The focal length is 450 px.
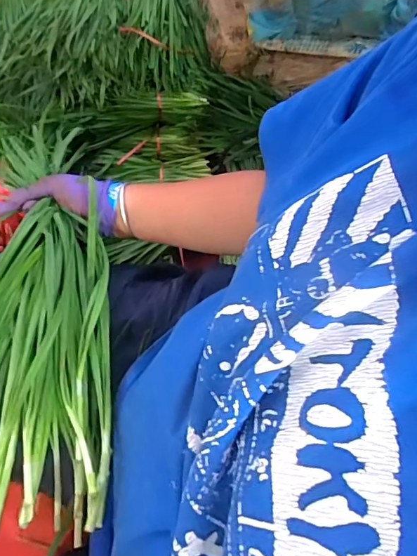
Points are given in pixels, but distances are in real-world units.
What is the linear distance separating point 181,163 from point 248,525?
777 mm

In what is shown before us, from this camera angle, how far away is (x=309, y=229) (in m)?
0.25

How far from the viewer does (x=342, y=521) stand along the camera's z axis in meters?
0.19

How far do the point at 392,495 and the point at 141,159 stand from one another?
817mm

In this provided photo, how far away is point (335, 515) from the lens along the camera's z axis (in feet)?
0.64

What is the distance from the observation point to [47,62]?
814mm

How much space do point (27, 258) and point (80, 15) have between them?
665 mm

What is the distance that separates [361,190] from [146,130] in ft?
2.56

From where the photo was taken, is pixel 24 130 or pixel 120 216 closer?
pixel 120 216

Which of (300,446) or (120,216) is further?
(120,216)

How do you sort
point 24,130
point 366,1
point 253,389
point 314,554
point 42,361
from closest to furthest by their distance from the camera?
1. point 314,554
2. point 253,389
3. point 42,361
4. point 24,130
5. point 366,1

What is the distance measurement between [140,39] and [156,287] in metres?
0.61

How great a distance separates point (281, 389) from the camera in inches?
9.43

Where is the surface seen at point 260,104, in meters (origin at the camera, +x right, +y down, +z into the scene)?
(0.114, -0.388, 0.965)

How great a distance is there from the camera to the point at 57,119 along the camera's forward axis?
31.37 inches

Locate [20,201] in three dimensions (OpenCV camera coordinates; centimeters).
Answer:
(-21.9, -9.1, 50.4)

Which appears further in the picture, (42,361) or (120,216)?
(120,216)

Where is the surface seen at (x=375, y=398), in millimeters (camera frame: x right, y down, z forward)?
(65, 45, 197)

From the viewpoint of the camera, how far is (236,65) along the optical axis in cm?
96.4

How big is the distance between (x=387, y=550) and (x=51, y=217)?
407 millimetres

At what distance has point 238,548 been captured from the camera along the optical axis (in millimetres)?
226

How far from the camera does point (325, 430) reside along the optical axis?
20.7cm

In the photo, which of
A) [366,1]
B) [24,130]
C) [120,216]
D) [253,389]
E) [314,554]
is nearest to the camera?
[314,554]
